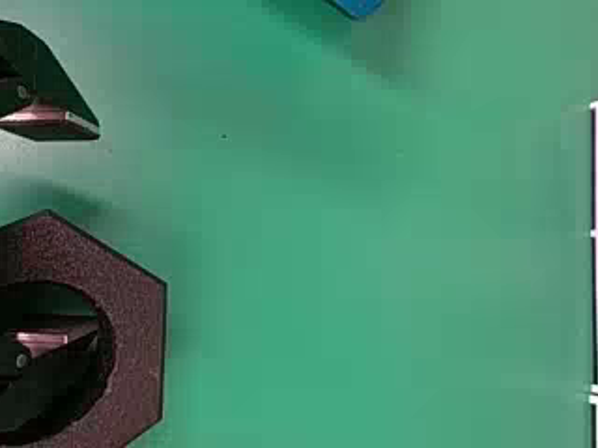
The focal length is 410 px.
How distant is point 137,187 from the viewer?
0.193 m

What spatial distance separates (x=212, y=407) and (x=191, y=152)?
0.435 feet

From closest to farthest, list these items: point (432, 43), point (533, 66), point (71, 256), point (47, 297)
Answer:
point (71, 256) < point (47, 297) < point (432, 43) < point (533, 66)

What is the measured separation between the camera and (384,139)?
0.296 m

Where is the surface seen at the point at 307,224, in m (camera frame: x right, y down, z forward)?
(0.004, 0.001, 0.248)

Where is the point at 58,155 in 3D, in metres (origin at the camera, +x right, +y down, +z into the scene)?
(-0.109, -0.031, 0.175)

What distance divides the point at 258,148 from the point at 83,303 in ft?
0.410

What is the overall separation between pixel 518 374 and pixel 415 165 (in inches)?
7.87

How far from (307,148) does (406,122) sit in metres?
0.099

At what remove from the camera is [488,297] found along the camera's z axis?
34.0 cm

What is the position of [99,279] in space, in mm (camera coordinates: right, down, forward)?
(-72, 20, 141)

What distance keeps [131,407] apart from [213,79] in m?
0.171

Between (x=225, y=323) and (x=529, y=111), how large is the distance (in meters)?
0.380

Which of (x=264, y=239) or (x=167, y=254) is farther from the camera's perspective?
(x=264, y=239)

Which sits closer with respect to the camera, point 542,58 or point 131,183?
point 131,183

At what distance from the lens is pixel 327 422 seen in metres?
0.237

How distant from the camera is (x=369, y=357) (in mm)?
261

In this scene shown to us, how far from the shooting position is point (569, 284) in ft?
1.367

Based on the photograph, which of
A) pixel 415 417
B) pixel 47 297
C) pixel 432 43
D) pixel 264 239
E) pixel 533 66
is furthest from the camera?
pixel 533 66

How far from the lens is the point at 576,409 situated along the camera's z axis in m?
0.391

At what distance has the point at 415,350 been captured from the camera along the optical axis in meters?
0.286

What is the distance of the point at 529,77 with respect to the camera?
43.0cm

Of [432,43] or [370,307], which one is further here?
[432,43]
